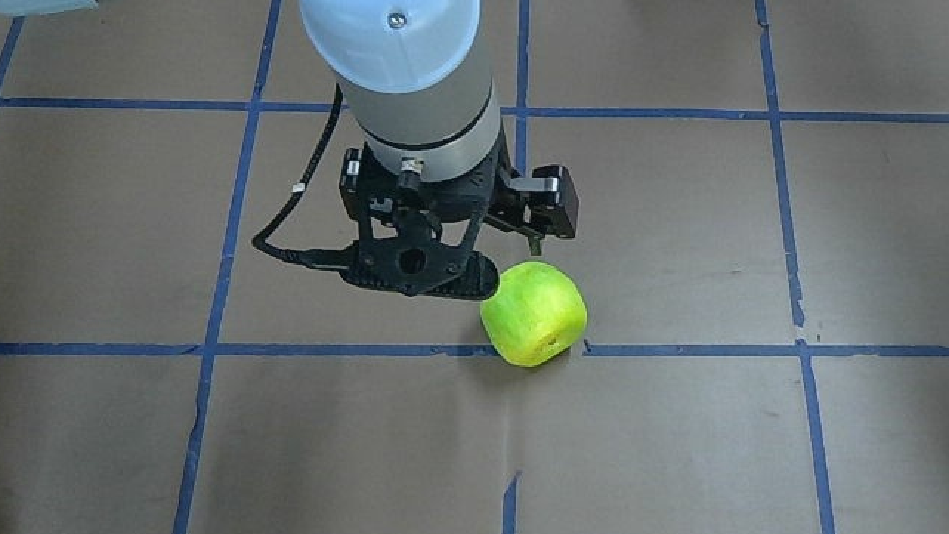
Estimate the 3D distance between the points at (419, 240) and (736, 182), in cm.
44.8
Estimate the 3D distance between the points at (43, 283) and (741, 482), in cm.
60.1
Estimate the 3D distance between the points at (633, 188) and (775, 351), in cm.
19.4
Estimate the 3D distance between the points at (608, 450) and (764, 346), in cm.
16.0
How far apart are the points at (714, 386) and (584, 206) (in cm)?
20.0
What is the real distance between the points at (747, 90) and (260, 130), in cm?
45.8
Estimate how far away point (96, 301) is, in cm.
86.2
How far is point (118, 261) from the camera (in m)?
0.873
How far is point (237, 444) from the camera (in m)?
0.802
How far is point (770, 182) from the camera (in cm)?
94.5
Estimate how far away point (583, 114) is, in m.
0.976
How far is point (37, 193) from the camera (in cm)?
90.4
